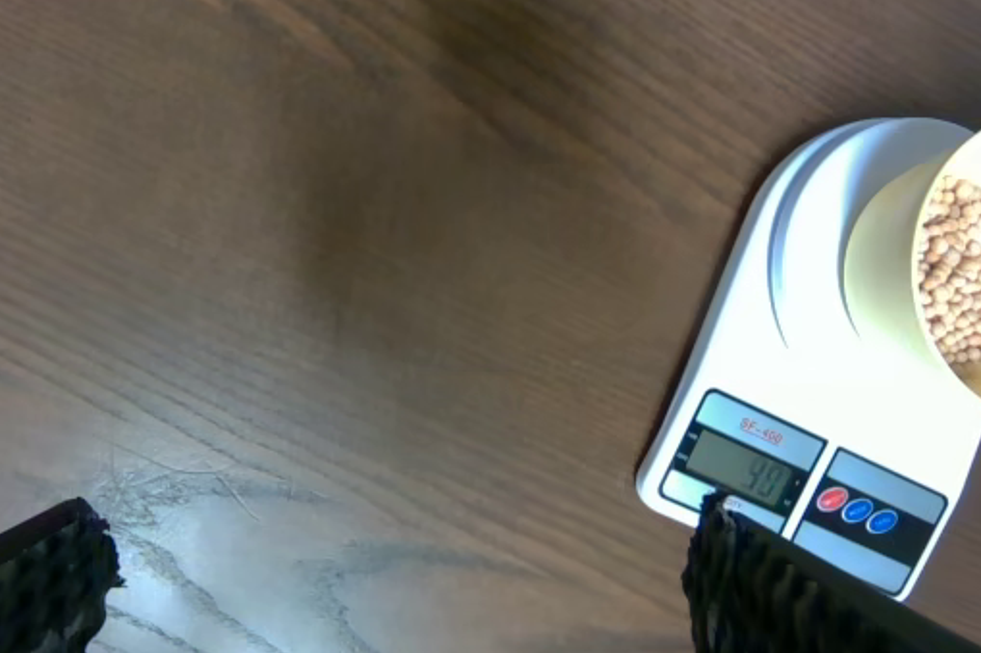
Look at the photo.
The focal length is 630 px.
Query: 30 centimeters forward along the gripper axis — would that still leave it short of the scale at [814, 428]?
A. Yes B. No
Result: B
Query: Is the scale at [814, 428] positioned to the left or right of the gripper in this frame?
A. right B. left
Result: A
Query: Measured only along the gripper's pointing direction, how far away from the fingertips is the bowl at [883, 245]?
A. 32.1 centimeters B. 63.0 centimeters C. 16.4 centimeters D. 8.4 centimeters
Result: C
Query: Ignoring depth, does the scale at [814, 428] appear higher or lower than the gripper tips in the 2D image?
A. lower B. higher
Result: B
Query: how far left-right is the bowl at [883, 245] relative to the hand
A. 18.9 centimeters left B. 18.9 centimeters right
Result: B
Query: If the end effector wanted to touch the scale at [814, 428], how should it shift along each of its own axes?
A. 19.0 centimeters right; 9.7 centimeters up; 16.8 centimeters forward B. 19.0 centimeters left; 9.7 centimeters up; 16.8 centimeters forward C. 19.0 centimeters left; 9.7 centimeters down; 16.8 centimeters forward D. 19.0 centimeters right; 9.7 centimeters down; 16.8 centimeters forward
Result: D
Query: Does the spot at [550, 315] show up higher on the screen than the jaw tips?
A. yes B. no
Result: A
